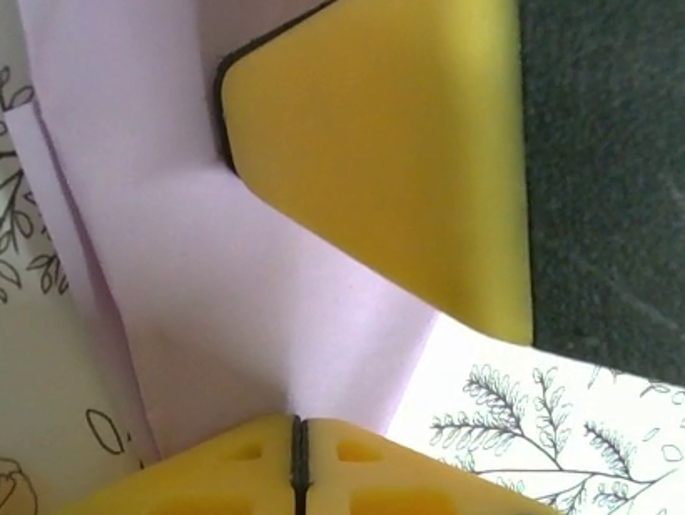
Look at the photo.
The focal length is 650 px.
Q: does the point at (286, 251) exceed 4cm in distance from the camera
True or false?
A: true
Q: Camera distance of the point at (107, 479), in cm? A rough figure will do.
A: ~8cm
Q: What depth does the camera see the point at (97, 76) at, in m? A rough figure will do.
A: ~0.07m
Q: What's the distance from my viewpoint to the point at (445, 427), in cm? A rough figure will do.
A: ~12cm
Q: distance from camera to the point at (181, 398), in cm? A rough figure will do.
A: ~9cm
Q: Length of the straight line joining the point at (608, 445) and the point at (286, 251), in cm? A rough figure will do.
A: ~10cm
